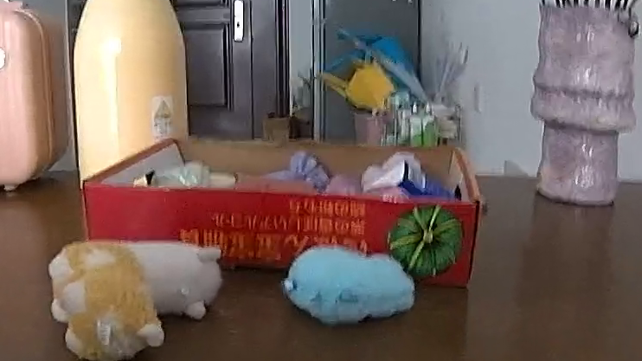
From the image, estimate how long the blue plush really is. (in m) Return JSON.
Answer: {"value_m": 0.092}
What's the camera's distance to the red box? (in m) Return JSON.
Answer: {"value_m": 0.517}
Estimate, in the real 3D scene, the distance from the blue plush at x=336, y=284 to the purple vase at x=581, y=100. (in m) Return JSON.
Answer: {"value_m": 0.458}
